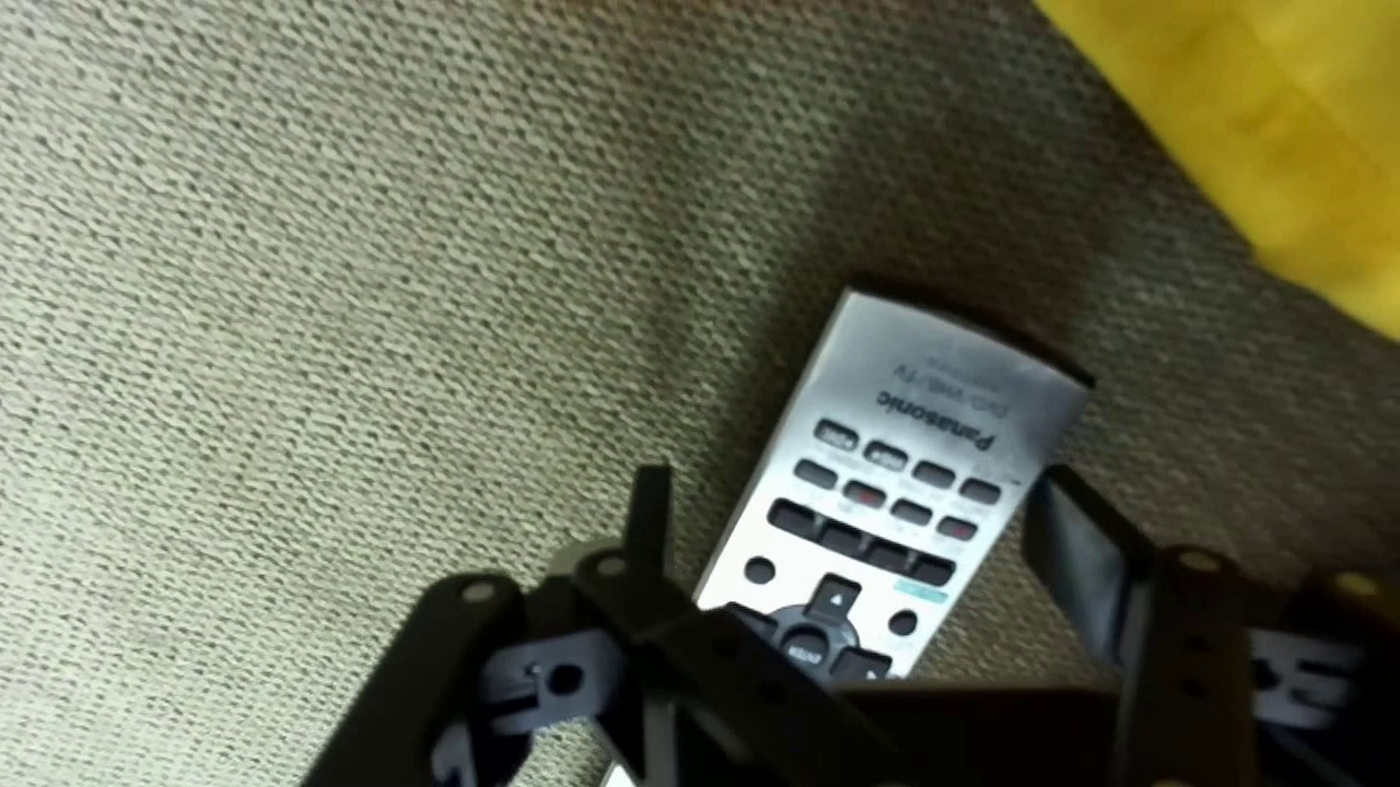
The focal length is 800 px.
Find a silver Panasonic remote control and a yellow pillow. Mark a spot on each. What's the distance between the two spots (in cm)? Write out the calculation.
Silver Panasonic remote control: pixel (931, 413), depth ≈ 15.1 cm
Yellow pillow: pixel (1256, 80), depth ≈ 12.1 cm
Difference across the image ≈ 6.5 cm
Depth difference = 15.1 - 12.1 = 3.0 cm
Total distance = √(difference across the image² + depth difference²) = √(6.5² + 3.0²) = 7.2 cm
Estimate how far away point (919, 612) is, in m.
0.165
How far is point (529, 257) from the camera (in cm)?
16.0
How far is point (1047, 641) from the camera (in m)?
0.191
